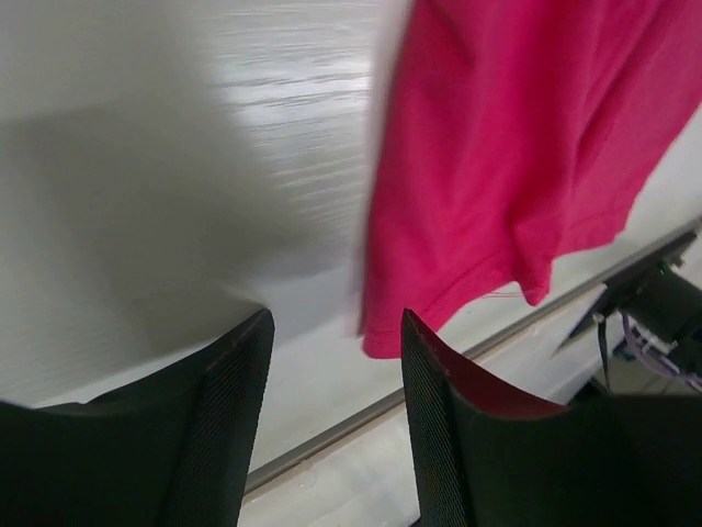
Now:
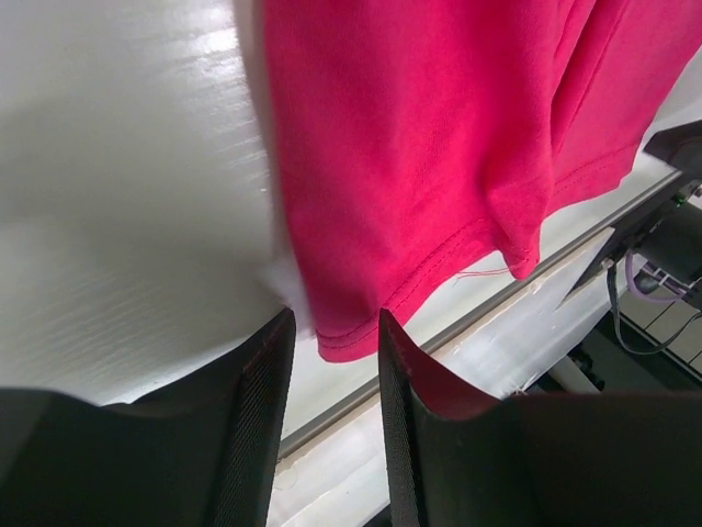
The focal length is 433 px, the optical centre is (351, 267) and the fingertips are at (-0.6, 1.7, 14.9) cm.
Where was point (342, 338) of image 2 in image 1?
[390, 333]
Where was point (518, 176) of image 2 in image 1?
[543, 211]
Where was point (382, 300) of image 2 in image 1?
[421, 307]
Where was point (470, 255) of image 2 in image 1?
[491, 282]
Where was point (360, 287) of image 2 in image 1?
[407, 291]
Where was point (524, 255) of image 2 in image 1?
[540, 282]
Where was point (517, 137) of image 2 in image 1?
[546, 180]
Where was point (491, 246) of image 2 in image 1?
[510, 276]
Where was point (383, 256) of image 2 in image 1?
[431, 266]
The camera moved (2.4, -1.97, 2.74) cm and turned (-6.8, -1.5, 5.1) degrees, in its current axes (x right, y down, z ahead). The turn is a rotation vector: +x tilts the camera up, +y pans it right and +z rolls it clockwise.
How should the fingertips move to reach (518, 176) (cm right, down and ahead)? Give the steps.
Same point in image 1: (543, 211)
Lens distortion: small
With the camera's turn undone = (543, 211) rotated by (6.8, 1.5, -5.1) degrees = (554, 139)
Shift in y = 139 − 176 = -37 px
Pixels from centre = 139 − 267 = -128 px
Depth = (focal length × move down − pixels from centre × move ahead) ÷ shift = (433 × (-1.97) − (-128) × 2.74) ÷ (-37) = (-853.01 − (-350.72)) ÷ (-37) = -502.29 ÷ (-37) = 13.6 cm
Right of the camera = (x − centre x) × depth ÷ focal length = (518 − 351) × 13.6 ÷ 433 = 5.2 cm
Down from the camera = (y − centre y) × depth ÷ focal length = (176 − 267) × 13.6 ÷ 433 = -2.9 cm
Offset = (right, down, depth) − fingertips = (5.2, -2.9, 13.6) − (-0.6, 1.7, 14.9) = (5.8, -4.6, -1.3) cm
Would closing now pinch that exact spot? no
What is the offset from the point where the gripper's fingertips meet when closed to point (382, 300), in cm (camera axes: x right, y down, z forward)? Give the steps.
Same point in image 1: (421, 307)
Lens distortion: small
With the camera's turn undone = (421, 307) rotated by (6.8, 1.5, -5.1) degrees = (433, 249)
Shift in x = 433 − 382 = 51 px
Pixels from centre = 433 − 351 = 82 px
Depth = (focal length × move right − pixels from centre × move ahead) ÷ shift = (433 × 2.4 − 82 × 2.74) ÷ 51 = (1039.2 − 224.68) ÷ 51 = 814.52 ÷ 51 = 16.0 cm
Right of the camera = (x − centre x) × depth ÷ focal length = (382 − 351) × 16.0 ÷ 433 = 1.1 cm
Down from the camera = (y − centre y) × depth ÷ focal length = (300 − 267) × 16.0 ÷ 433 = 1.2 cm
Offset = (right, down, depth) − fingertips = (1.1, 1.2, 16.0) − (-0.6, 1.7, 14.9) = (1.7, -0.5, 1.1) cm
Would closing now pinch that exact spot? maybe
